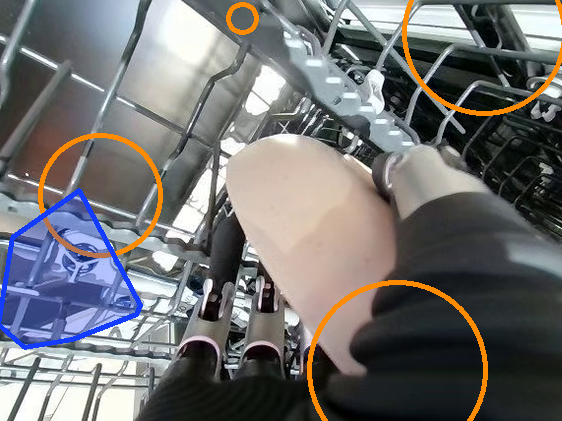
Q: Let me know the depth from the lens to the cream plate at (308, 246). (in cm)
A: 7.7
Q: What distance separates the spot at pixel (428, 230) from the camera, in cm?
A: 6.1
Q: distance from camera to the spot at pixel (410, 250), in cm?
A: 6.1
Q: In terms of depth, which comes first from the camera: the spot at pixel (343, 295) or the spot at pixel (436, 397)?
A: spot at pixel (436, 397)
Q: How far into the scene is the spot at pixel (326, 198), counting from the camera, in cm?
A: 8.4
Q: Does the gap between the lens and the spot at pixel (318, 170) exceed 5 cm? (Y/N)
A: Y.
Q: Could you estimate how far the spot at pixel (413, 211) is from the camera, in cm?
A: 6.7
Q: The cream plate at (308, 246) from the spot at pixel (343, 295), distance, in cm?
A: 1.5
